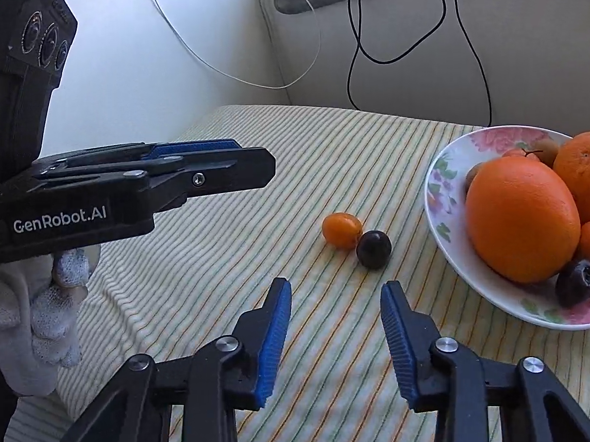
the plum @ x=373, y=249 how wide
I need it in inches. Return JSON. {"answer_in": 0.9}
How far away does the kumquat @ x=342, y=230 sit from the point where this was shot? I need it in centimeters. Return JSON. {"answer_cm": 19.6}
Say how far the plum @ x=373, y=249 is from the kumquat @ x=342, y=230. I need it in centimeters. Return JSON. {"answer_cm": 2.6}
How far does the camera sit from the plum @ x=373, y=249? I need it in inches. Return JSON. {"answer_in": 7.1}
